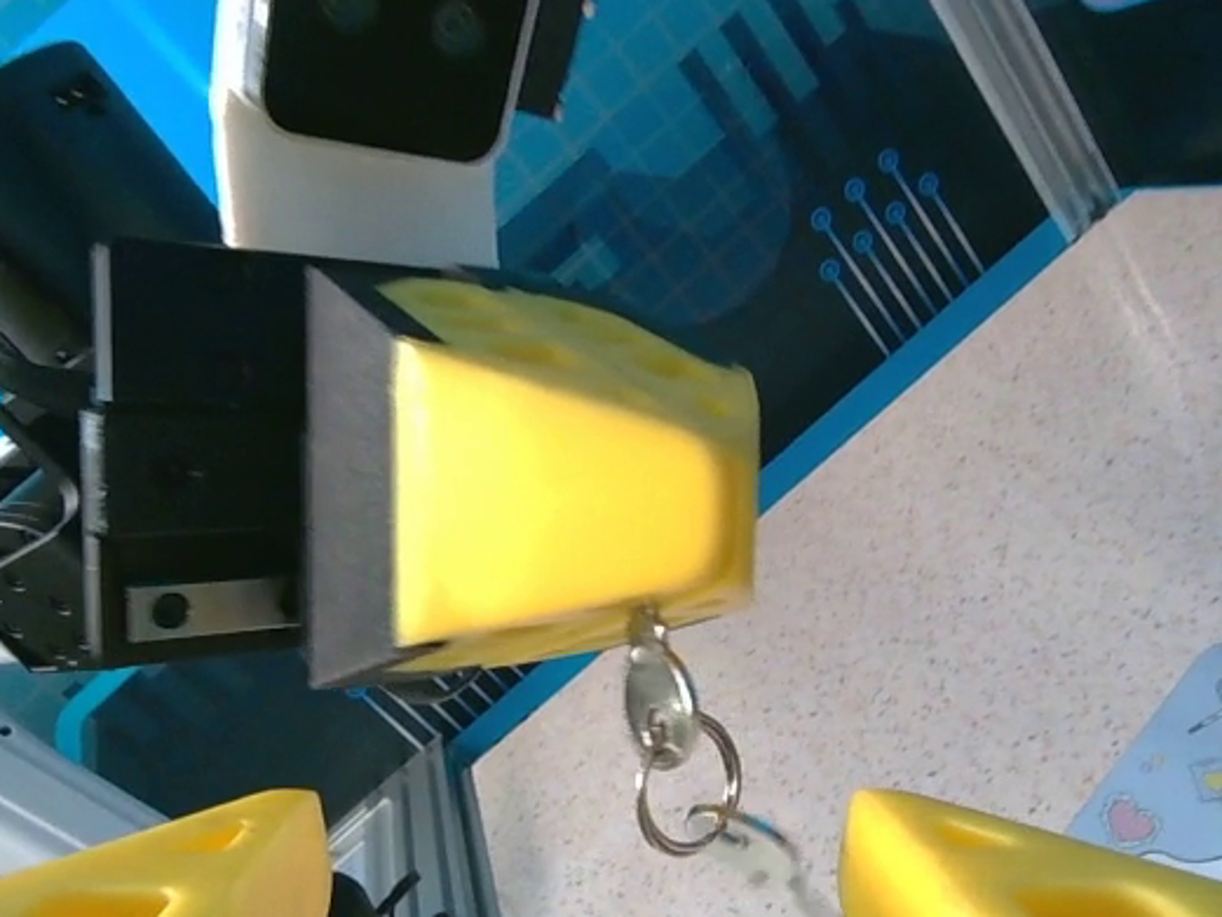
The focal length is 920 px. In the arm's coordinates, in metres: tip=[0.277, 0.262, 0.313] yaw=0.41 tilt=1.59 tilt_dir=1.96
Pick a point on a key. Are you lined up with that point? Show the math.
Key: pixel (657, 702)
Where the gripper would land if it went straight down: below the image
Gap right in the image ≈ 0.011 m
Gap up in the image ≈ 0.015 m
Image right, in the arm's axes = (cos(yaw), sin(yaw)) = (cos(0.41), sin(0.41)) = (0.917, 0.399)
Image up, in the arm's axes = (-sin(yaw), cos(yaw)) = (-0.399, 0.917)
Move = gap right * image right + gap up * image up = 0.011 * (0.917, 0.399) + 0.015 * (-0.399, 0.917) = (0.004, 0.018) m
Goal = tip + move = (0.277, 0.262) + (0.004, 0.018) = (0.281, 0.280) m
Length of the move = sqrt(0.004^2 + 0.018^2) = 0.018 m
Lined up (within 0.02 m)? 0.018 < 0.02, so yes
